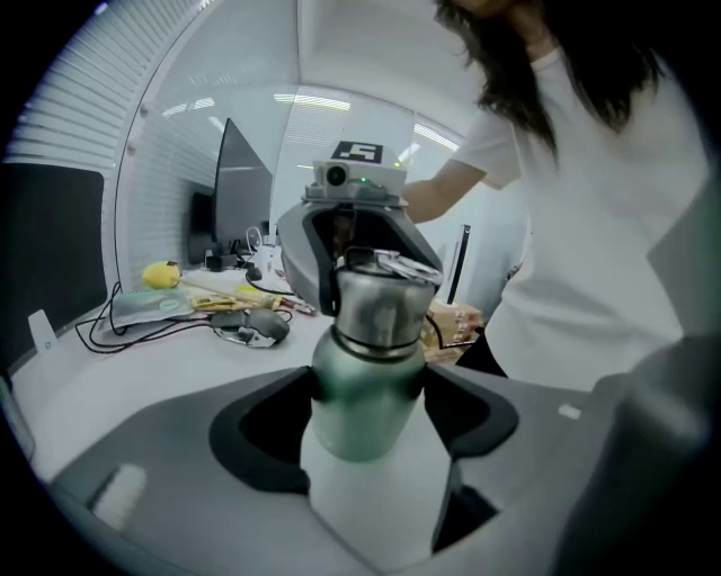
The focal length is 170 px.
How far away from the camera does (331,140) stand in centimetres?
116.8

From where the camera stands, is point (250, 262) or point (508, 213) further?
point (508, 213)

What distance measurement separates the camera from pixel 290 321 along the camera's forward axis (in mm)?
267

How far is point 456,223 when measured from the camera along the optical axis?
63.46 inches

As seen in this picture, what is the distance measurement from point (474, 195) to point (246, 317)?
2244mm

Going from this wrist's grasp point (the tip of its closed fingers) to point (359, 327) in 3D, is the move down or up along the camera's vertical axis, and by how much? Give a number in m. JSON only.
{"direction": "up", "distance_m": 0.032}

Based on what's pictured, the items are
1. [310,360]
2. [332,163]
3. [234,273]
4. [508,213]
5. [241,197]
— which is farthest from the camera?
[508,213]

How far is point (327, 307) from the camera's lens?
75 mm

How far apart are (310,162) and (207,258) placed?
1285 mm

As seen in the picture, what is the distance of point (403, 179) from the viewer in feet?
0.49

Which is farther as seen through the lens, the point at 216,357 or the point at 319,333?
the point at 319,333

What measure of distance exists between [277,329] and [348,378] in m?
0.16

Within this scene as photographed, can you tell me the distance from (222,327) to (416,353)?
0.771 feet

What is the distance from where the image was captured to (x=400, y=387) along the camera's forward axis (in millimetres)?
89

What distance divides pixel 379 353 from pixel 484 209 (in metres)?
2.30

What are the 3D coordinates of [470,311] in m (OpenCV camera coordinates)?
(1.032, 0.236, 1.474)

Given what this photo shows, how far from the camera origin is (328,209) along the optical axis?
13.3 centimetres

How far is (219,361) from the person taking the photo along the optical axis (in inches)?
5.92

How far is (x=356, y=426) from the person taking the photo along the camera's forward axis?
9.0cm

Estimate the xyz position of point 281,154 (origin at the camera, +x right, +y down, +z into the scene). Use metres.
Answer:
(-0.686, -1.103, 1.113)

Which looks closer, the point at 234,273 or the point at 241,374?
the point at 241,374

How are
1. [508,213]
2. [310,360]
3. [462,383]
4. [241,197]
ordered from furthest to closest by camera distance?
[508,213] > [241,197] > [310,360] > [462,383]

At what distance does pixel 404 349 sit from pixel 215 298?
0.35 metres

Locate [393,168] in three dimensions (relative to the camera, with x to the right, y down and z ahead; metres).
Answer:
(0.029, -0.115, 0.143)

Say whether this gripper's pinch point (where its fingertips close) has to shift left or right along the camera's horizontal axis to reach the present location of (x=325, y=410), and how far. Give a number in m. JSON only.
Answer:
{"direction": "left", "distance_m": 0.034}

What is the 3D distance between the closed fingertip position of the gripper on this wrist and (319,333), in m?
0.16

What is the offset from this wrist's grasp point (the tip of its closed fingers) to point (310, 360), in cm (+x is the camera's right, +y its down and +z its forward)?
(-7.3, 3.7, 8.3)
